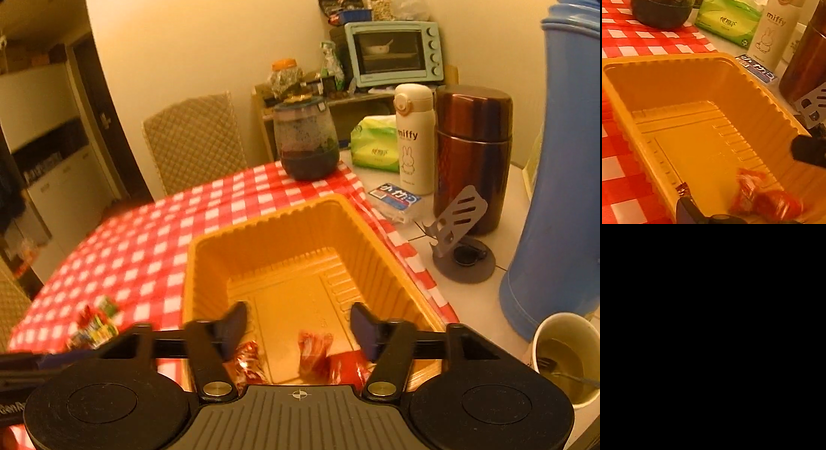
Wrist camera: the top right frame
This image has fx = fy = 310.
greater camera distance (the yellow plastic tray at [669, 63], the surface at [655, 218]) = yellow plastic tray at [669, 63]
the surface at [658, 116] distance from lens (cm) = 38.1
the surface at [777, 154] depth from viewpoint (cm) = 38.1
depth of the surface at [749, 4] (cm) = 63.5
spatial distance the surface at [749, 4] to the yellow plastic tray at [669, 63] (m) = 0.339
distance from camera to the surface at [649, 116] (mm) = 374
